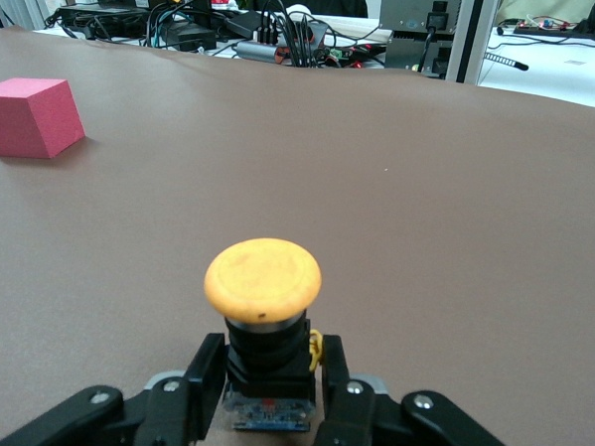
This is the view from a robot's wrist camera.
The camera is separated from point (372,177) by 335 millimetres.
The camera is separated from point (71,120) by 388 millimetres.
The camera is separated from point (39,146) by 358 millimetres.
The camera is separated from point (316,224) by 277 millimetres.
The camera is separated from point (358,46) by 759 millimetres.
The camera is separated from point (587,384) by 174 millimetres.
